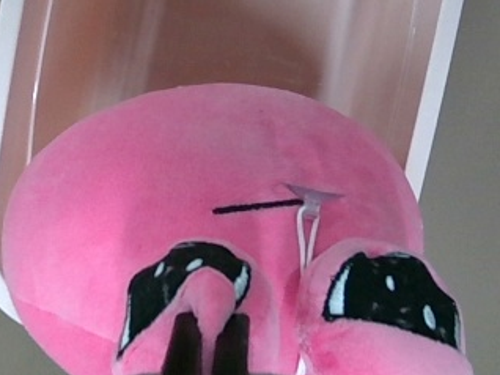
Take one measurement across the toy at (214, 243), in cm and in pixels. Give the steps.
Real span ≈ 14.9 cm
Endpoints: (4, 222), (430, 265)
Apparent span = √((430 - 4)² + (265 - 222)²) = 428 px
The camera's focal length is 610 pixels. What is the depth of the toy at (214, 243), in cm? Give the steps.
Distance = focal length · real span / apparent span = 610 · 14.9 / 428 = 21.2 cm
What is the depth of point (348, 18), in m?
0.455
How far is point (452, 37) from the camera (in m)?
0.332
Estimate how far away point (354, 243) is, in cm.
18.6
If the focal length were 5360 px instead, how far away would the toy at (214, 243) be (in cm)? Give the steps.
Distance = focal length · real span / apparent span = 5360 · 14.9 / 428 = 186.6 cm
